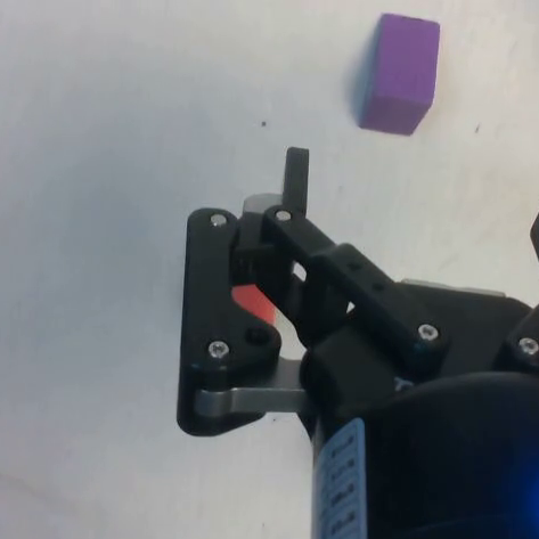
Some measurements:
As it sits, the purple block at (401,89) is 1.2 inches tall.
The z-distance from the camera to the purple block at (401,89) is 12.8 inches.
